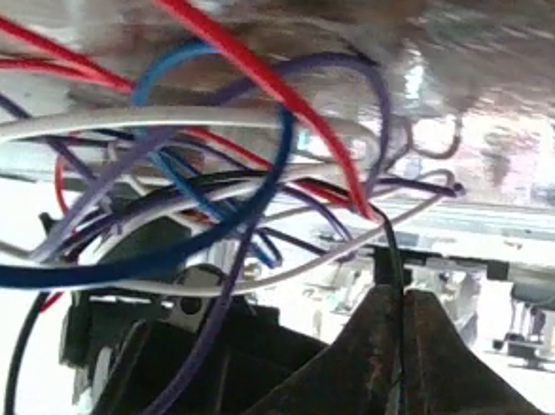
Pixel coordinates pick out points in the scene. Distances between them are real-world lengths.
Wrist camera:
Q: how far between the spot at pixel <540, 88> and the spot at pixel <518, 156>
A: 2.3 inches.
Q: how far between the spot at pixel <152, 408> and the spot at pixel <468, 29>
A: 5.7 inches.
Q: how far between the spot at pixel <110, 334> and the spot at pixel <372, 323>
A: 17.3 inches.
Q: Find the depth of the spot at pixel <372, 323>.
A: 4.7 inches.
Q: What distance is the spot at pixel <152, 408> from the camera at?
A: 7.5 inches.
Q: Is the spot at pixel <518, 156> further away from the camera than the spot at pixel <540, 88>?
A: Yes.
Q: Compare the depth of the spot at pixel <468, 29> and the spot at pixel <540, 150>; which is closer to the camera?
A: The spot at pixel <468, 29>.
